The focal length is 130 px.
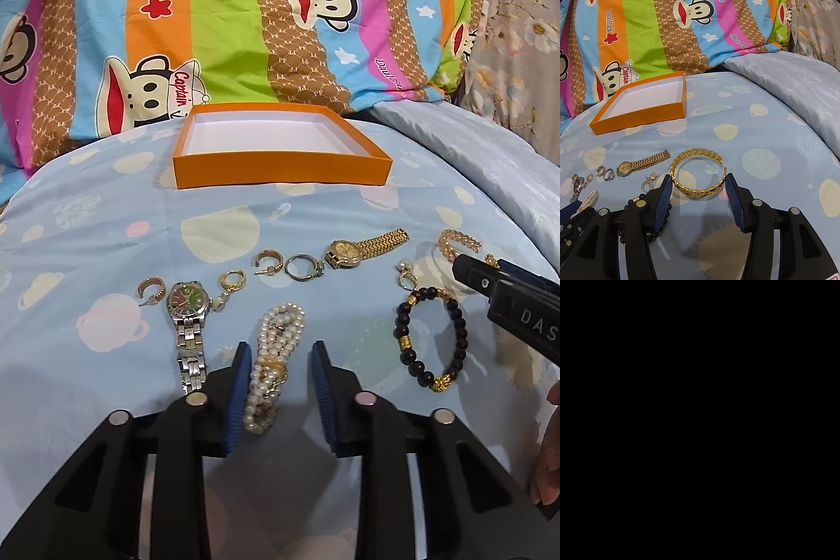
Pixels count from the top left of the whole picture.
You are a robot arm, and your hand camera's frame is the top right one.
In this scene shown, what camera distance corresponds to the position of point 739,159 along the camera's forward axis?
15.4 cm

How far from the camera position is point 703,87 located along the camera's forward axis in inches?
12.48

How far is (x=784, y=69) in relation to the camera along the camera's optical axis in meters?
0.324

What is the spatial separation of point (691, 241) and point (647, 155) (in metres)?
0.125

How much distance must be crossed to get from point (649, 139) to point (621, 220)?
14.6 cm

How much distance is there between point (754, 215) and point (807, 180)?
0.111m

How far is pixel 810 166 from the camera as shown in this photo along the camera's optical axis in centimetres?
12.9

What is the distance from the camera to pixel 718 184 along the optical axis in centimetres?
11.9

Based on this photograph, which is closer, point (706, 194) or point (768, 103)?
point (706, 194)

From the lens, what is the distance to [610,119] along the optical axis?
20.8 centimetres

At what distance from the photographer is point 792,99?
207mm

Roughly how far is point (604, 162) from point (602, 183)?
1.54 inches

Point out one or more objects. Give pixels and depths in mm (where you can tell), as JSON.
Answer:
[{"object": "gold bangle", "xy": [698, 171]}, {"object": "bed", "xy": [774, 133], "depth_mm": 178}]

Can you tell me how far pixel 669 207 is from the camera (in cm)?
11.7

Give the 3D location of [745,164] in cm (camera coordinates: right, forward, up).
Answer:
(5.3, 14.8, -2.8)

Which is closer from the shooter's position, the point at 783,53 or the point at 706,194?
the point at 706,194

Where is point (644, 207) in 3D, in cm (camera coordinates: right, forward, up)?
(-3.4, 6.9, -4.1)

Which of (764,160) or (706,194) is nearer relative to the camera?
(706,194)
